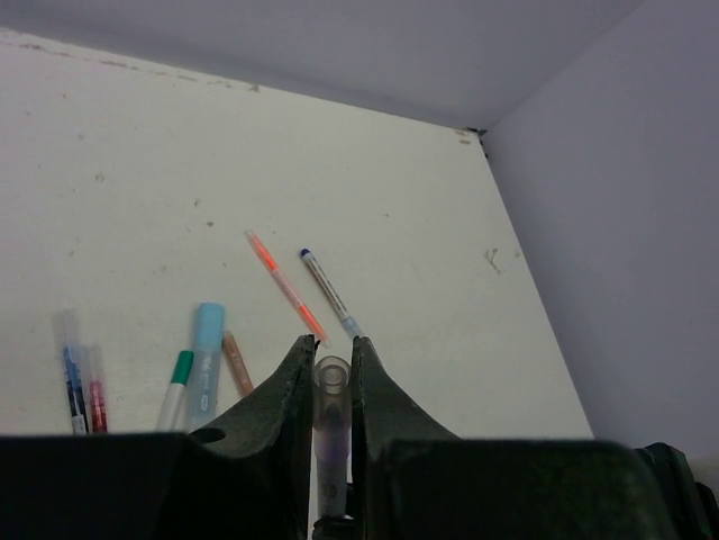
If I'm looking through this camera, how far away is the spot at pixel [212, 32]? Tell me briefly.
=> About 511 mm.
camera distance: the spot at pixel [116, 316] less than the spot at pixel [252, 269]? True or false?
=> true
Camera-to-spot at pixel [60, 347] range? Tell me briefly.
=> About 344 mm.
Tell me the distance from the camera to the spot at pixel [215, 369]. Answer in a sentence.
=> I'd say 392 mm.
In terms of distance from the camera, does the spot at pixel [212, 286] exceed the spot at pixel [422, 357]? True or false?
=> false
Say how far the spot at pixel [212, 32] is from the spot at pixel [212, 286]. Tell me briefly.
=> About 308 mm.
